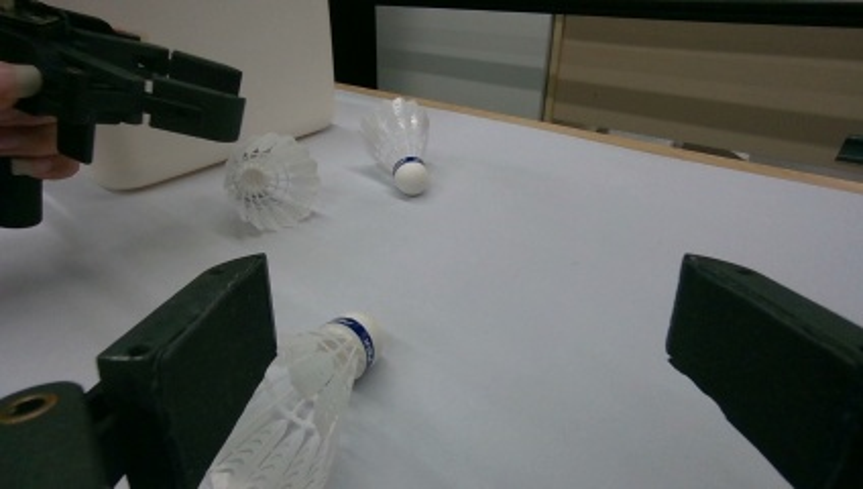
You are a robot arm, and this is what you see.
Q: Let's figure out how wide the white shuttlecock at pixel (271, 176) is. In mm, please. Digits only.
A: 57
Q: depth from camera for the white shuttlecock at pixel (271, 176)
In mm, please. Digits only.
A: 294
